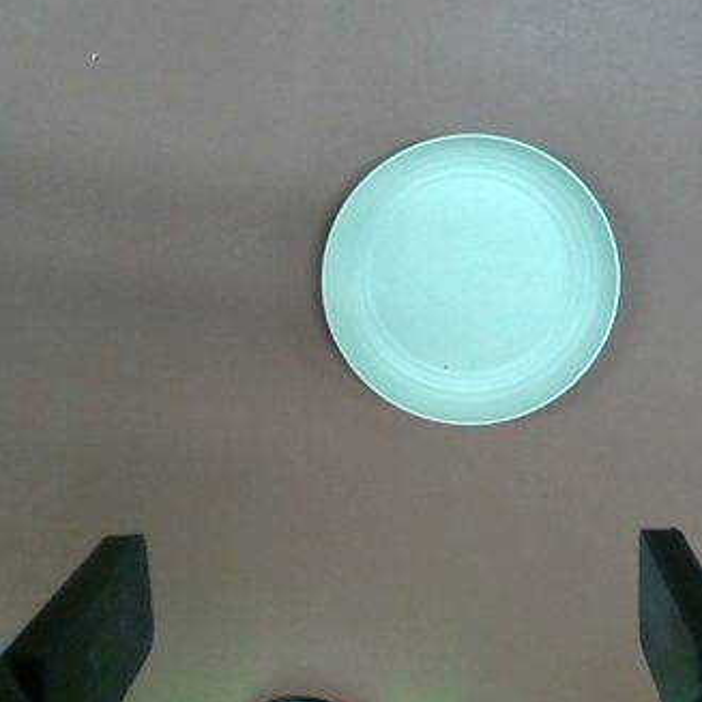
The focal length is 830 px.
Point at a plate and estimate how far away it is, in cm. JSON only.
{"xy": [471, 273], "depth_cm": 64.6}
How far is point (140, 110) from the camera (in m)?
0.628
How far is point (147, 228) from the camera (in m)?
0.645
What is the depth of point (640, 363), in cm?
66.3
